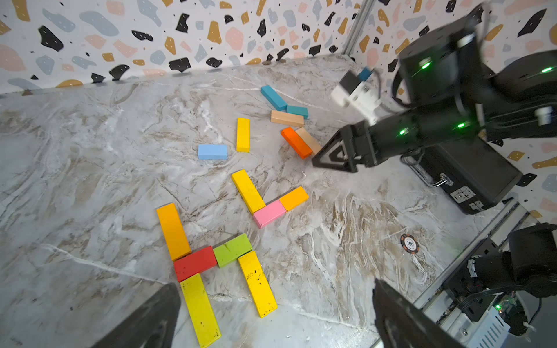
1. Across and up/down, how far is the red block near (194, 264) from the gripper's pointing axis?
12.7 centimeters left, 15.9 centimeters down.
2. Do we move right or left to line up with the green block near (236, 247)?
Left.
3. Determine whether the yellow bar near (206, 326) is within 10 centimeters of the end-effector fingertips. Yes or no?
No.
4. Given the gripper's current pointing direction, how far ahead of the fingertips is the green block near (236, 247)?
Roughly 18.6 centimeters.
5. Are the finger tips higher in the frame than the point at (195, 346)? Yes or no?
Yes.
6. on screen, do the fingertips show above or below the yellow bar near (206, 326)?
Above.
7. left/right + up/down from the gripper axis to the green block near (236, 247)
6.5 centimeters left, 15.5 centimeters down.
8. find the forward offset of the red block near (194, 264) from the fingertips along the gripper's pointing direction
Roughly 15.7 centimeters.
